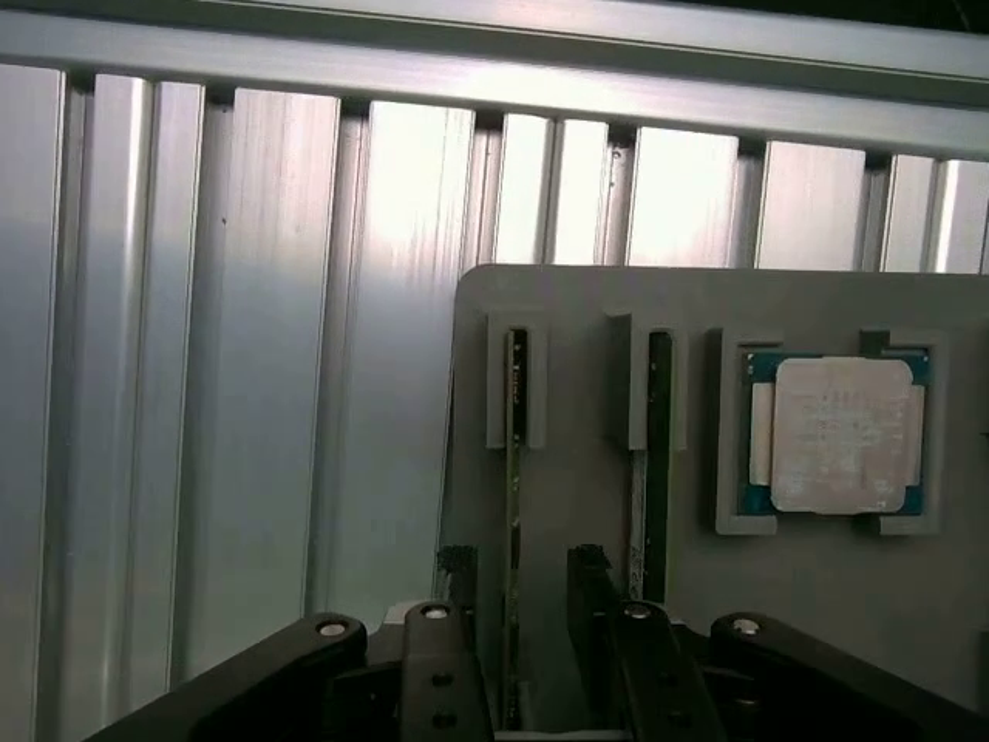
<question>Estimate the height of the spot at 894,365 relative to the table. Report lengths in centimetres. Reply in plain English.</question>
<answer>It's 2.2cm up.</answer>
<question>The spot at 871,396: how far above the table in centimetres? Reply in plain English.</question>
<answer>Its height is 2.2cm.</answer>
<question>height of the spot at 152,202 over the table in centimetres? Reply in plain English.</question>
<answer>It's 0.0cm up.</answer>
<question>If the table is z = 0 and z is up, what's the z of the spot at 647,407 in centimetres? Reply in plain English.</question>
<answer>Its height is 2.8cm.</answer>
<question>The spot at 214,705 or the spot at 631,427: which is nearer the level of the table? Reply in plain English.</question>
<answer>The spot at 631,427 is lower.</answer>
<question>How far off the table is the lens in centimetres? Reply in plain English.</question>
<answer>The camera is at 18.3cm.</answer>
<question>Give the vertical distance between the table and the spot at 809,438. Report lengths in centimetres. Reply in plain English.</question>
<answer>Its height is 2.1cm.</answer>
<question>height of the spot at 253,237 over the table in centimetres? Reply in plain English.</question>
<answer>Its height is 0.0cm.</answer>
